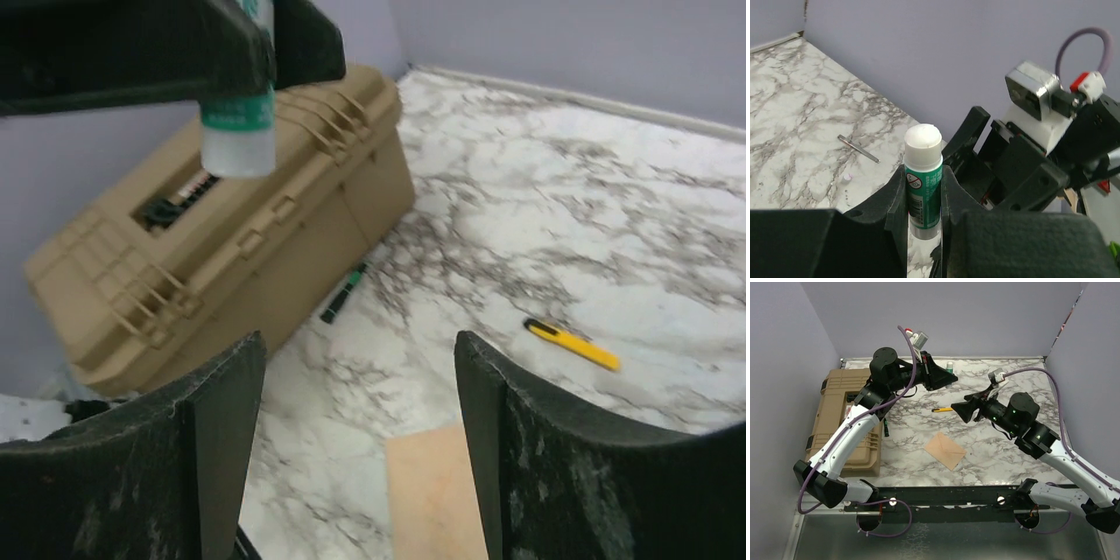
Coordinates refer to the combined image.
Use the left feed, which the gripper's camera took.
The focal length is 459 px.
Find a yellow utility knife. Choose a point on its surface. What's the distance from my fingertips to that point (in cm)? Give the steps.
Where the fingertips would meet: pixel (358, 343), depth ≈ 14.9 cm
Yellow utility knife: pixel (571, 343), depth ≈ 46.8 cm
Ahead = object depth - fingertip depth = 46.8 - 14.9 = 31.9 cm
Right of the fingertips ≈ 20.6 cm
Down from the fingertips ≈ 4.2 cm
Total distance = √(ahead² + right² + down²) = √(31.9² + 20.6² + 4.2²) = 38.2 cm
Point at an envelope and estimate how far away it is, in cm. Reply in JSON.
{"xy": [437, 496], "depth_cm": 43.4}
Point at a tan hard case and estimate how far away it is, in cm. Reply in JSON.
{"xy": [220, 234], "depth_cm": 44.7}
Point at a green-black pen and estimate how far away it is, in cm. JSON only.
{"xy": [343, 294], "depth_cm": 60.6}
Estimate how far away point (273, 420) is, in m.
0.542
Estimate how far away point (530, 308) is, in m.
0.513
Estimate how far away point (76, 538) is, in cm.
6.1
